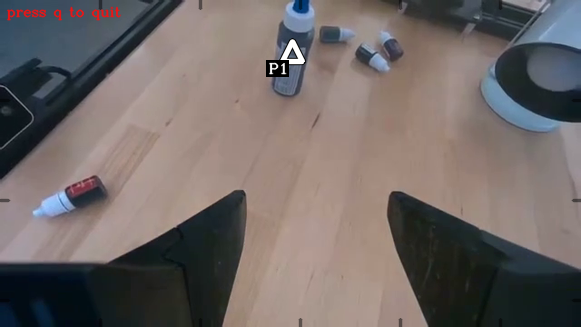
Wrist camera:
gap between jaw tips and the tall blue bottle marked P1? 212 mm
